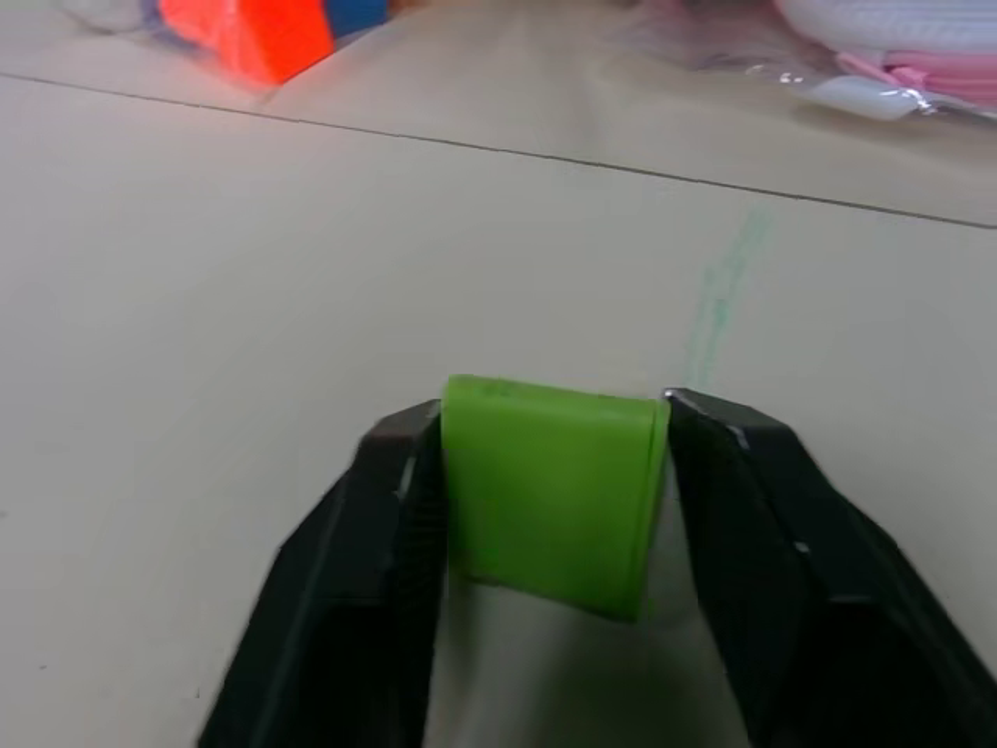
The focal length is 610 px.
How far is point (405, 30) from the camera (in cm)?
22.7
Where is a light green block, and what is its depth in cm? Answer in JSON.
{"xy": [547, 497], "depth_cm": 8.4}
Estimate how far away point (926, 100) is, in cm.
15.1
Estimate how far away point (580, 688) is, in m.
0.085
